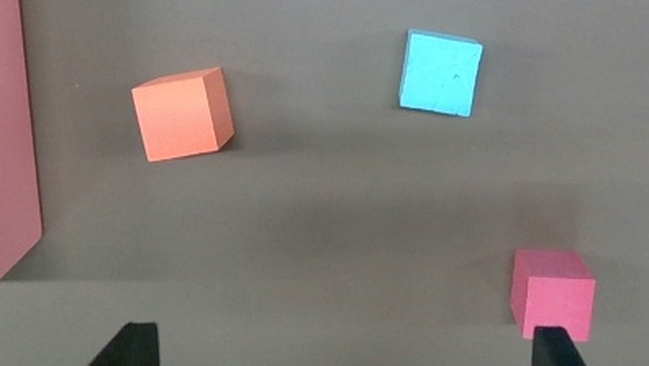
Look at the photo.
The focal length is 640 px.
### After rotating the photo 90 degrees counterclockwise, is the block near (181, 109) higher or lower than the small sky-blue foam cube near (440, 76)?
Lower.

### If a push sent the small sky-blue foam cube near (440, 76) sliding toward the block near (181, 109), which direction would it head from the camera's viewpoint, right or left?
Left.

